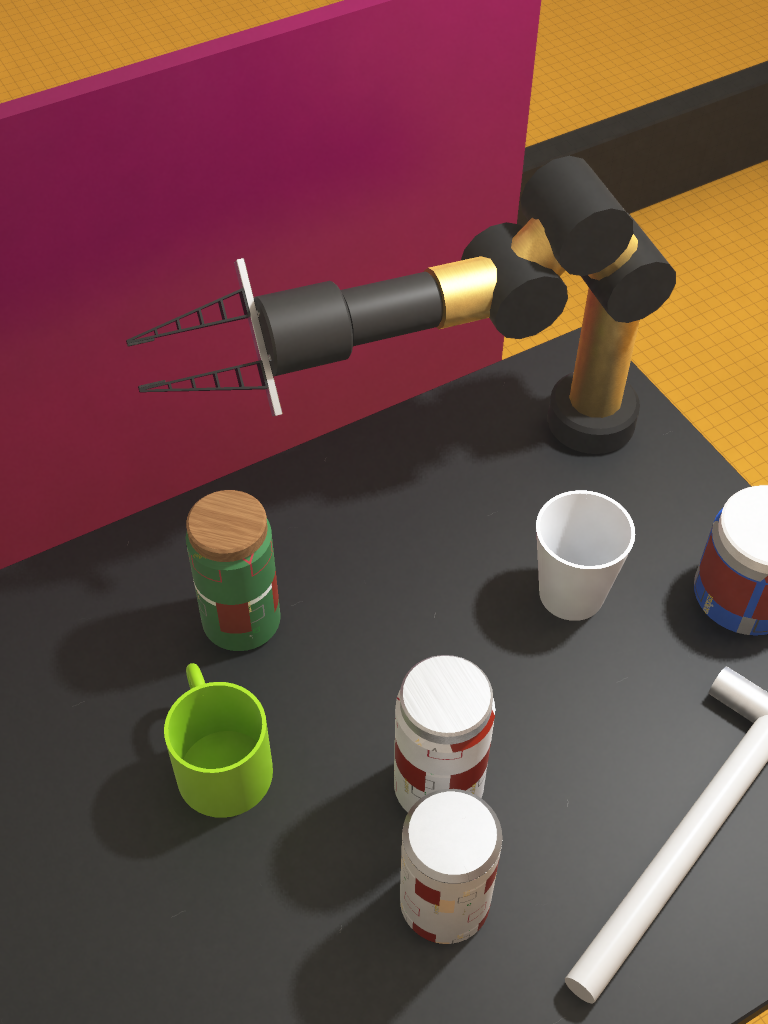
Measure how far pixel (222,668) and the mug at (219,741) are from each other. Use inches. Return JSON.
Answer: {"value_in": 2.7}
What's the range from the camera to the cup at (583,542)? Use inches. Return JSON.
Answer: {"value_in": 42.8}
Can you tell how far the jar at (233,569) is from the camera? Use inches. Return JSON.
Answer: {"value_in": 37.9}
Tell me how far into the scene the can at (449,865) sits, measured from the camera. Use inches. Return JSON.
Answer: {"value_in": 32.3}
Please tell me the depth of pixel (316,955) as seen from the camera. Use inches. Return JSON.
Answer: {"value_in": 35.7}
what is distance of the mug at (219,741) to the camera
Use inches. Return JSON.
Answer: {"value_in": 39.6}
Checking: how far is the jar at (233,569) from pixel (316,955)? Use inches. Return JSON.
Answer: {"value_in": 11.3}
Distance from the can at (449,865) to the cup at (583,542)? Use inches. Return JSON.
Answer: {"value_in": 14.1}
